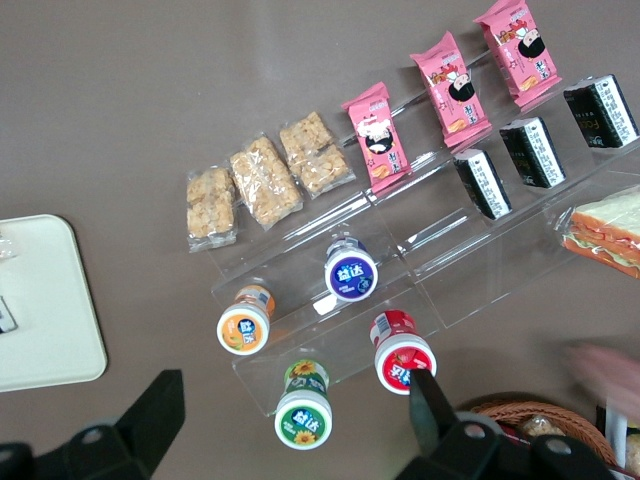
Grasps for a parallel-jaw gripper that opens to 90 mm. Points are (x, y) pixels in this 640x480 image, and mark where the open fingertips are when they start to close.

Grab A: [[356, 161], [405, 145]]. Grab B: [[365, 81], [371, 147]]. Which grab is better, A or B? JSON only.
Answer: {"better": "A", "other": "finger_hits_object"}

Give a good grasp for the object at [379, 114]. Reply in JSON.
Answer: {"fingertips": [[351, 151], [400, 132]]}

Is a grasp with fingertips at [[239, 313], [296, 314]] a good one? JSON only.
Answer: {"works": false, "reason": "finger_hits_object"}

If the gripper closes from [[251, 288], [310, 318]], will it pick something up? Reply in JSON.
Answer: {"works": false, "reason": "slips"}

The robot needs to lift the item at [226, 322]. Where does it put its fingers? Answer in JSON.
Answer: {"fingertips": [[218, 306], [278, 334]]}

